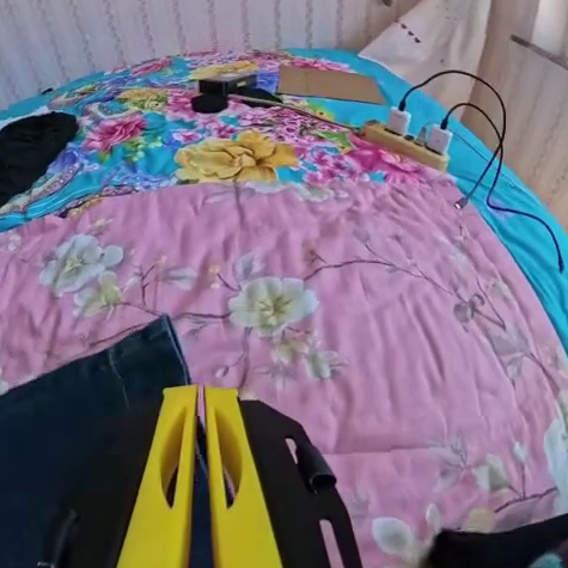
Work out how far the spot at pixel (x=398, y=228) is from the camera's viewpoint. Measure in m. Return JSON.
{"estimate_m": 0.523}
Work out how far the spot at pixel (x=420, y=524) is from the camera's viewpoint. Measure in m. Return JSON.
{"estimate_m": 0.254}
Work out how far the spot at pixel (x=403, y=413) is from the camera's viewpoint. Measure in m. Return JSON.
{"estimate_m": 0.330}
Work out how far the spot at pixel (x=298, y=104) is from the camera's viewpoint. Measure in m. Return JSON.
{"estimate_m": 0.862}
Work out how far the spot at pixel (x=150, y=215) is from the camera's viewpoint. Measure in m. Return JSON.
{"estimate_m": 0.506}
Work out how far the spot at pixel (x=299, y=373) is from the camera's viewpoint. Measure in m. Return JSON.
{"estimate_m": 0.346}
